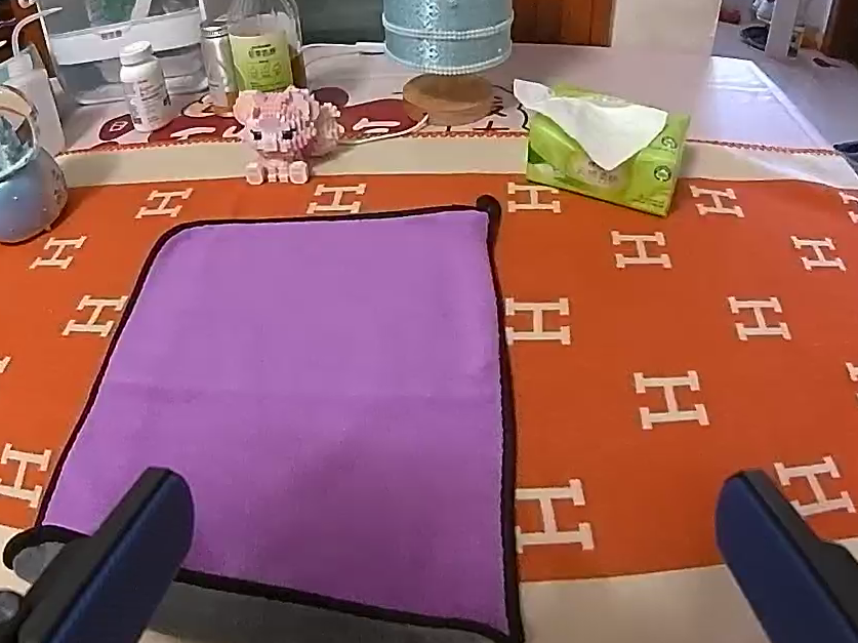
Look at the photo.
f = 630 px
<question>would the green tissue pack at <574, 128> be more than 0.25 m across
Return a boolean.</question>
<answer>False</answer>
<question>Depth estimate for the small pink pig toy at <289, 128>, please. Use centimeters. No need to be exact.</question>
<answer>Approx. 54 cm.</answer>
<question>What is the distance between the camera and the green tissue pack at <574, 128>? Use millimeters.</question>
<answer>Approx. 498 mm.</answer>
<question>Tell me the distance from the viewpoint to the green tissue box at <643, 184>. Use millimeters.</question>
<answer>Approx. 507 mm.</answer>
